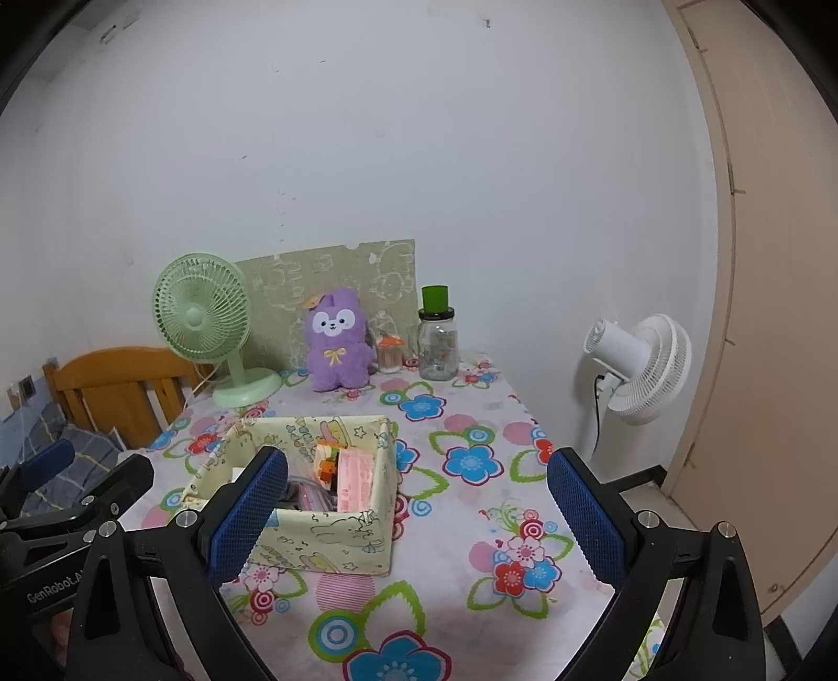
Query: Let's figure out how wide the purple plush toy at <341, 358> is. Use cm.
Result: I'd estimate 12.4 centimeters.
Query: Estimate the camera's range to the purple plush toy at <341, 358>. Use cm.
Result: The depth is 64.7 centimeters.
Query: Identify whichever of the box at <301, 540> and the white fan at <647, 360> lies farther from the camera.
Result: I think the white fan.
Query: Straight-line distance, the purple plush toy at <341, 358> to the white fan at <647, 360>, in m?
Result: Around 0.709 meters.
